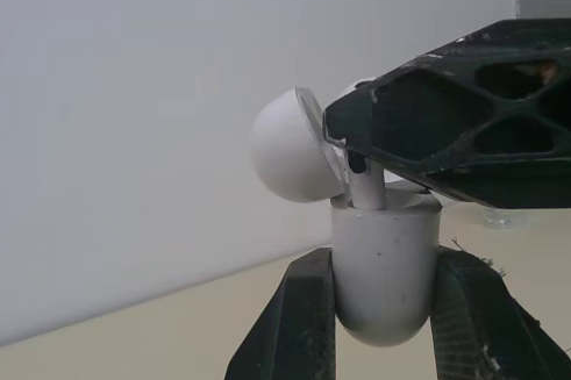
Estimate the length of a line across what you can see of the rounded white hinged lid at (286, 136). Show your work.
True span ≈ 1.9 cm
Opposite edges: (273, 100), (311, 201)
Apparent span = √((311 − 273)² + (201 − 100)²) = 108 px
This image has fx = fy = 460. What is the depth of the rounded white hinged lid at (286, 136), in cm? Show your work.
Distance = focal length × true span ÷ apparent span = 460 × 1.9 ÷ 108 = 8.1 cm
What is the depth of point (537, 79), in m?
0.063
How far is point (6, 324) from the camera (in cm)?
51.2
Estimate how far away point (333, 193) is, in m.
0.083
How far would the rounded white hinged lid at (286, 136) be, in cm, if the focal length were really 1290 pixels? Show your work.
Distance = focal length × true span ÷ apparent span = 1290 × 1.9 ÷ 108 = 22.7 cm
